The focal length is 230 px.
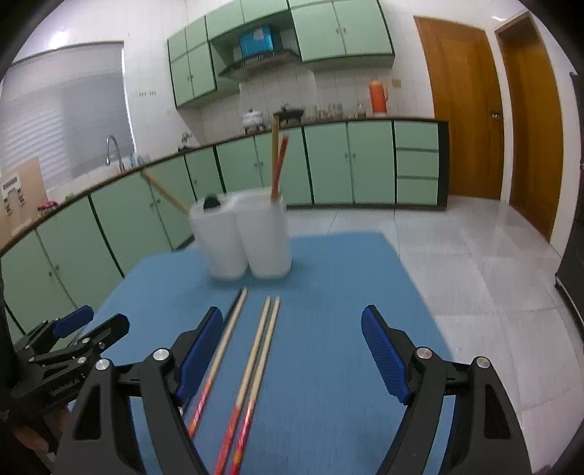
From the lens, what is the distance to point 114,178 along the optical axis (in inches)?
42.68

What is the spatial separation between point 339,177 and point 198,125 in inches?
77.44

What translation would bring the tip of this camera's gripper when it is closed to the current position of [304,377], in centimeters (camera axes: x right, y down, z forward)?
(1.2, 8.8, 6.3)

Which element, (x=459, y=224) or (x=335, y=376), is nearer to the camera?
(x=335, y=376)

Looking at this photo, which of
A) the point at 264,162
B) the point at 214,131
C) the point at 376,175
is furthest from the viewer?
the point at 214,131

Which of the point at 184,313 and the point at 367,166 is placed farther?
the point at 367,166

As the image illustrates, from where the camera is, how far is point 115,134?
53.91 inches

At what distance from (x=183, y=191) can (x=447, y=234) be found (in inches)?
81.85

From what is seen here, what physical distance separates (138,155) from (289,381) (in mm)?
2323

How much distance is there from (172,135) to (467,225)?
300.2 centimetres

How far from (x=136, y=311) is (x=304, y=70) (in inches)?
97.86

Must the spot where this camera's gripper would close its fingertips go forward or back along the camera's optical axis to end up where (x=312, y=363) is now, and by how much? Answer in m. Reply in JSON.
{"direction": "forward", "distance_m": 0.077}

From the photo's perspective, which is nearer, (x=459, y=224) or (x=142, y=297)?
(x=142, y=297)

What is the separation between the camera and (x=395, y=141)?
4.774 ft

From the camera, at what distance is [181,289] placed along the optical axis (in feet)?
1.156

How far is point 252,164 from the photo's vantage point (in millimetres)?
1985

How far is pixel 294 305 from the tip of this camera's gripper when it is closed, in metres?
0.163

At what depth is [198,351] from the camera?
78mm

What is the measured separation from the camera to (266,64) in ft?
5.347

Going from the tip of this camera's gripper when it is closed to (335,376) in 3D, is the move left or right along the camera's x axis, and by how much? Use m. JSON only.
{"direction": "right", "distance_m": 0.040}

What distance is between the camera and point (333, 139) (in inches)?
63.99

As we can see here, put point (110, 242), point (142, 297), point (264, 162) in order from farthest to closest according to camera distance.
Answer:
point (264, 162) → point (110, 242) → point (142, 297)

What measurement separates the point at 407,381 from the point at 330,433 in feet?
0.436

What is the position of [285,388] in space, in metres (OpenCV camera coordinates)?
(-0.006, 0.133, 0.184)

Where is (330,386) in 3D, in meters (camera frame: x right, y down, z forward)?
(0.036, 0.128, 0.179)

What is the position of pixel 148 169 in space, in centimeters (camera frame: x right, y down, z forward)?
(-106.2, -58.8, 133.1)

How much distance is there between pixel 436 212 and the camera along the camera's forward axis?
1.598 metres
